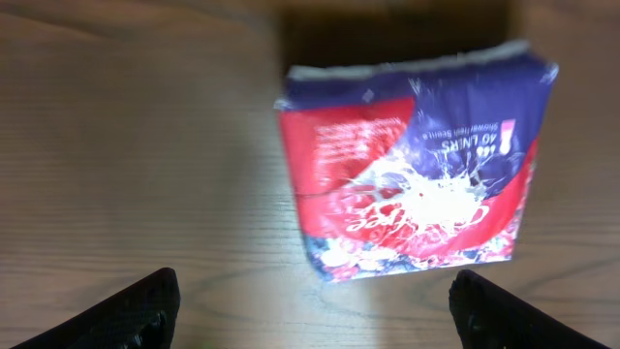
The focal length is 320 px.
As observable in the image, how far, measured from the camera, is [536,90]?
145 millimetres

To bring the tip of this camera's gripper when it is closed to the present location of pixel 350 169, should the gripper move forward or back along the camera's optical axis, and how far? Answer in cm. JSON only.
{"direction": "forward", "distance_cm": 6.3}

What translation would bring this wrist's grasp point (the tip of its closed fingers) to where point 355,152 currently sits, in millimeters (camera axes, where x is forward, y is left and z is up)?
(59, -22, 45)

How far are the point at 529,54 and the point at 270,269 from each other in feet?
0.75

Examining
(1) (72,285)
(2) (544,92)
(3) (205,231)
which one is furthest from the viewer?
(1) (72,285)

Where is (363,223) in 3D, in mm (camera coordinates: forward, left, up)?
(175, -29, -27)

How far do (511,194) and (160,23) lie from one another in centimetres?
21.5

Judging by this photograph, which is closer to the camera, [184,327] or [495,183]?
[495,183]

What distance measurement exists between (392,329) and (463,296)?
0.819 ft

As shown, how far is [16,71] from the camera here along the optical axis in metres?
0.19

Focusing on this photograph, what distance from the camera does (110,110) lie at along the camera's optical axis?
7.85 inches

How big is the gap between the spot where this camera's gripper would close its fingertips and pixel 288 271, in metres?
0.18

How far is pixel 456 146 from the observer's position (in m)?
0.15

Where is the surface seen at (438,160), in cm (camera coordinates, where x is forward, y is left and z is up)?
(15.1, -6.1, 0.7)

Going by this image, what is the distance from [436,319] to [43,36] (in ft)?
1.22

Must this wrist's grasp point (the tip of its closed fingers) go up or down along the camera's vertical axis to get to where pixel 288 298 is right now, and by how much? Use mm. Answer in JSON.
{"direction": "down", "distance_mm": 77}

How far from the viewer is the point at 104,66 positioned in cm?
18.7

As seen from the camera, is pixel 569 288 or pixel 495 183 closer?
pixel 495 183

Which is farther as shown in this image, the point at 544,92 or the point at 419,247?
the point at 419,247

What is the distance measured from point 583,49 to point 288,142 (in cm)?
18.6

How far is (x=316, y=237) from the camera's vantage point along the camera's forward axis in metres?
0.18

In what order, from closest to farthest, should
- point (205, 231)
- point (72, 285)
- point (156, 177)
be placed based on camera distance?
point (156, 177)
point (205, 231)
point (72, 285)

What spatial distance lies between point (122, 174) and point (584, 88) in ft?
1.03

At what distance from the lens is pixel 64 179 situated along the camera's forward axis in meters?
0.22

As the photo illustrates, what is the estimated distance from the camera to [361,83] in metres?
0.15

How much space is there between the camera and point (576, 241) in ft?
0.85

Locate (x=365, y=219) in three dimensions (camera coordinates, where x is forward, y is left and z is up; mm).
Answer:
(174, -29, -24)
